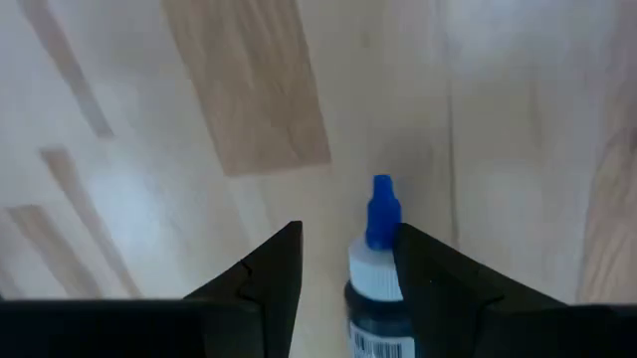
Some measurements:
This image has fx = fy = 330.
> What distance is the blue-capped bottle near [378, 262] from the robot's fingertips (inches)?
The fingertips are 0.5in from the blue-capped bottle near [378, 262].
